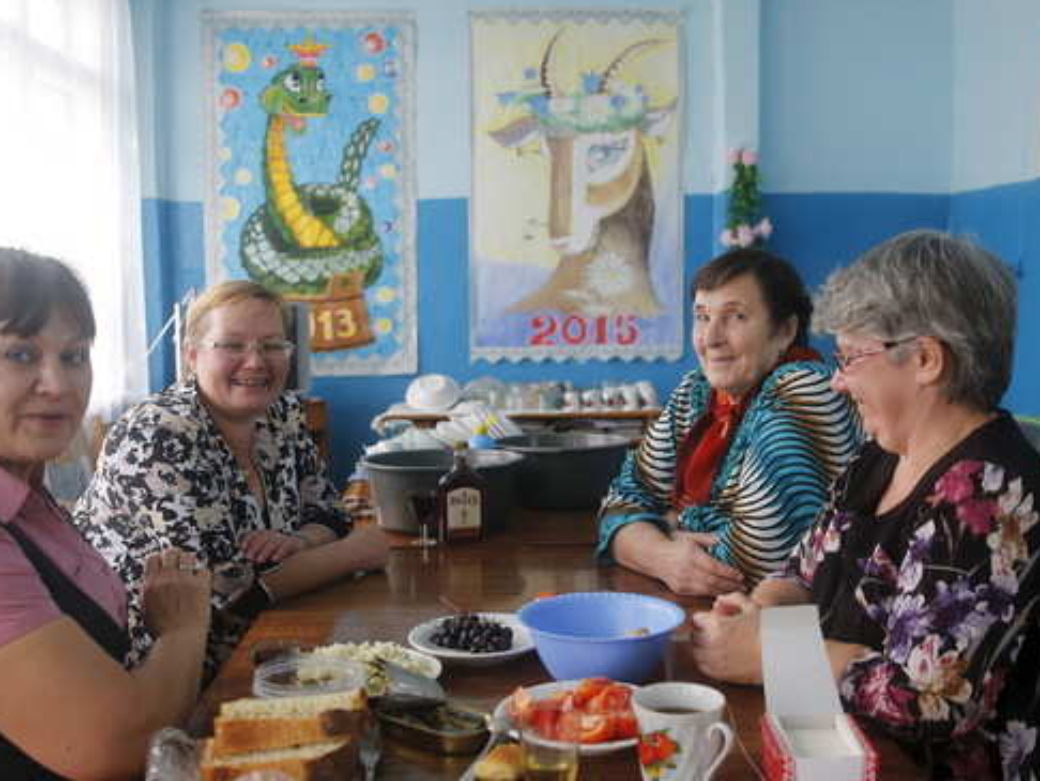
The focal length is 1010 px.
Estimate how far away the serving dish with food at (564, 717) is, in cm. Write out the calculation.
Edge pixels: (489, 719), (637, 719)
Real span ≈ 16.4 cm
Apparent span = 637 − 489 = 148 px
Depth = focal length × real span ÷ apparent span = 1010 × 16.4 ÷ 148 = 111.9 cm
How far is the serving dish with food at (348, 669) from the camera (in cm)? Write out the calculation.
Edge pixels: (254, 666), (441, 671)
Real span ≈ 24.5 cm
Apparent span = √((441 − 254)² + (671 − 666)²) = 187 px
Depth = focal length × real span ÷ apparent span = 1010 × 24.5 ÷ 187 = 132.3 cm
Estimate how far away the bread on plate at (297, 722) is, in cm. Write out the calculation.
Edge pixels: (212, 729), (362, 716)
Real span ≈ 15.1 cm
Apparent span = √((362 − 212)² + (729 − 716)²) = 151 px
Depth = focal length × real span ÷ apparent span = 1010 × 15.1 ÷ 151 = 101.0 cm
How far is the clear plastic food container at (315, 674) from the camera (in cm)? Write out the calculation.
Edge pixels: (251, 676), (365, 670)
Real span ≈ 14.2 cm
Apparent span = √((365 − 251)² + (676 − 670)²) = 114 px
Depth = focal length × real span ÷ apparent span = 1010 × 14.2 ÷ 114 = 125.8 cm
